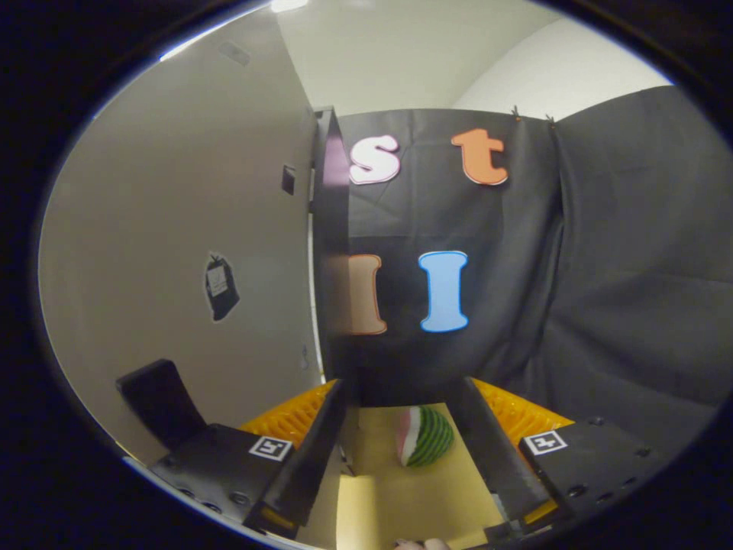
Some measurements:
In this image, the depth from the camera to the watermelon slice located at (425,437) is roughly 506 mm.
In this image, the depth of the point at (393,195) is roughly 746 mm.
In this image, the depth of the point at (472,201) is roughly 693 mm.
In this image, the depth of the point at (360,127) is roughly 729 mm.
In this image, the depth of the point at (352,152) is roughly 748 mm.
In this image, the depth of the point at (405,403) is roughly 852 mm.
